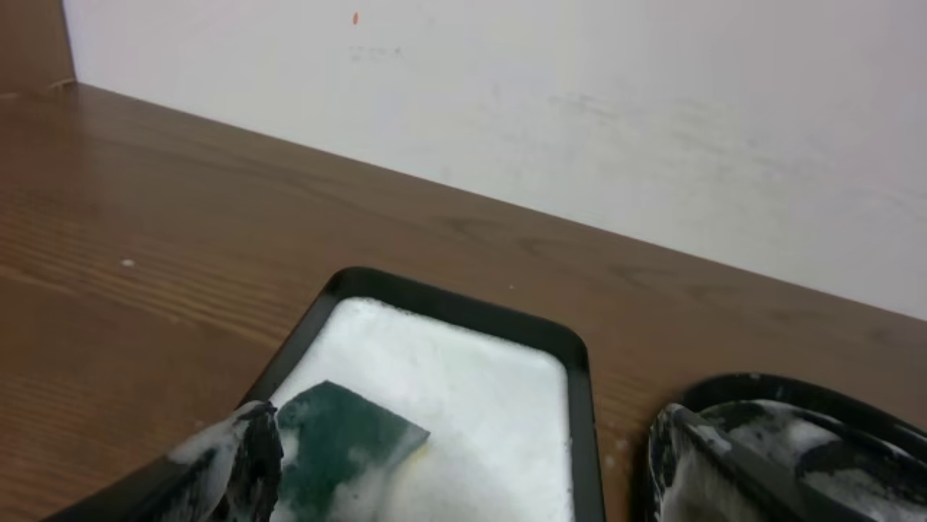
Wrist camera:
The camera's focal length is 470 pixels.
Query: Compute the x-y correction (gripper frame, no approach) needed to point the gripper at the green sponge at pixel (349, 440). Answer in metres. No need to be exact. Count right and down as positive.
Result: -0.06, 0.12
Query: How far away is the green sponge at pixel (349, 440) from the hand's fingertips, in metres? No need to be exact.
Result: 0.17
